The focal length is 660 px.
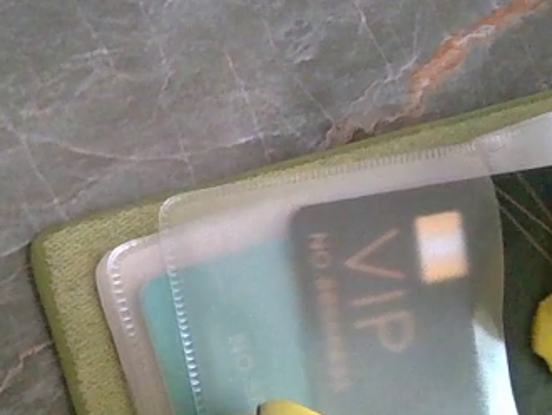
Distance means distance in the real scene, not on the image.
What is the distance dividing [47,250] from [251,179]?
0.033 m

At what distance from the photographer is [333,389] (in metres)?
0.105

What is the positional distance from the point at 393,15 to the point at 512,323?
0.064m

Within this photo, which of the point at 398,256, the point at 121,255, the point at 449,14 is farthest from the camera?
the point at 449,14

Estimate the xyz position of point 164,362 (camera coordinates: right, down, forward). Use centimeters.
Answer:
(-1.6, 2.2, 9.3)

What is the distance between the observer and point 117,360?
9.2 cm

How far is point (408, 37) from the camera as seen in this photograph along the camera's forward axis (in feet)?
0.437

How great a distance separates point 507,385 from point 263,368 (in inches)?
1.96

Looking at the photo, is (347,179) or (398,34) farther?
(398,34)

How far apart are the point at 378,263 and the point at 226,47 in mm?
44

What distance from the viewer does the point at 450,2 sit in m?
0.141

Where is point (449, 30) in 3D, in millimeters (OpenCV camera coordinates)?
(37, -37, 140)

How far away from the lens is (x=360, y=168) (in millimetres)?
111

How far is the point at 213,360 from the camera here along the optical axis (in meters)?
0.096

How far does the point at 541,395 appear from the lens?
0.409 ft

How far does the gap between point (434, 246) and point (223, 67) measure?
4.8cm

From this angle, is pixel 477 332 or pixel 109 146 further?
pixel 477 332

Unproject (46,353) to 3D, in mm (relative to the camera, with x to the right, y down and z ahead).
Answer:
(-32, 20, 90)

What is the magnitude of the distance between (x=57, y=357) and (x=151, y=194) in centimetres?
2.7

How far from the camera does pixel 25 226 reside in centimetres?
9.0

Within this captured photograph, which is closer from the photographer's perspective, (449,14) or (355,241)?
(355,241)

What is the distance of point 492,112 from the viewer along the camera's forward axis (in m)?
0.137

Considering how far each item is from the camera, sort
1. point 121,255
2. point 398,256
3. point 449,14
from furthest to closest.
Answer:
point 449,14, point 398,256, point 121,255
